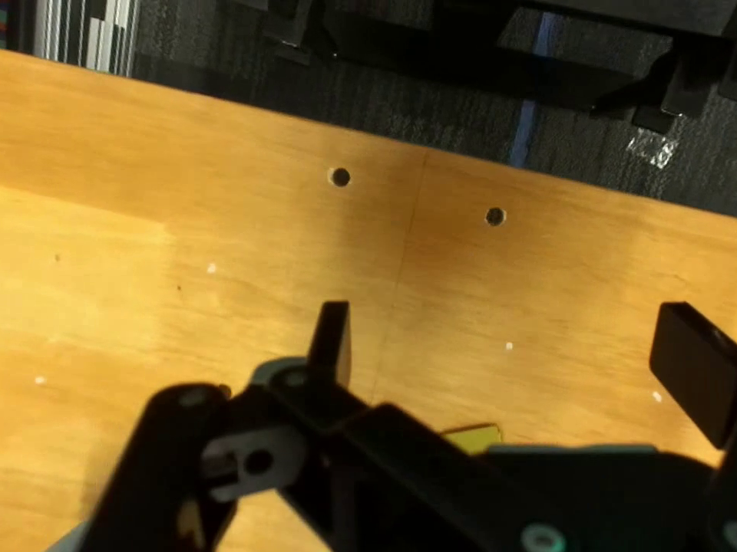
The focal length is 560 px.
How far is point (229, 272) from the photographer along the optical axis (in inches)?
11.92

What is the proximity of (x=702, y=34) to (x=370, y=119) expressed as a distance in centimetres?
90.2

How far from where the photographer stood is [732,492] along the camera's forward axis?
72 millimetres

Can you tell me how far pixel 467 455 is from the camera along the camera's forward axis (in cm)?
8.6

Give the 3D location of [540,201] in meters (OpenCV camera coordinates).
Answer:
(0.086, -0.037, 0.277)

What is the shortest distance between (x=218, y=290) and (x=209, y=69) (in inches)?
37.88

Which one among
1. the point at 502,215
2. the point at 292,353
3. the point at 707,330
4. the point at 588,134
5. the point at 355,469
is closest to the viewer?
the point at 355,469

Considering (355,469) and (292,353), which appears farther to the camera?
(292,353)

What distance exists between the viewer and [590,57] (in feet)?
3.470

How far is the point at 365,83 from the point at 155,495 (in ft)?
3.633

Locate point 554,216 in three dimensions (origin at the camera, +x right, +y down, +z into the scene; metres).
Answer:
(0.093, -0.030, 0.277)

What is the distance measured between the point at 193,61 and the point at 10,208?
3.046ft

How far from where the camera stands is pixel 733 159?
1053 mm

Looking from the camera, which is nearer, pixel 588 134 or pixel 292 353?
pixel 292 353

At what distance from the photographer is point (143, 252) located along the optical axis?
0.307 meters

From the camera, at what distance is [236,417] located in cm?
11.0

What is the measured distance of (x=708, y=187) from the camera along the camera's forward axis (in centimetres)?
107.0

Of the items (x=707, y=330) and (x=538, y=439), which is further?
(x=538, y=439)

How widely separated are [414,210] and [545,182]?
0.066m

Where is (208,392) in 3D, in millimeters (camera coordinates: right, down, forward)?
(-30, 22, 110)

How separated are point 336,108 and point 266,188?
2.899 feet

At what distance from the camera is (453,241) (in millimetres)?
286

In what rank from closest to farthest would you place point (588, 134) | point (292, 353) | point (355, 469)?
point (355, 469) < point (292, 353) < point (588, 134)
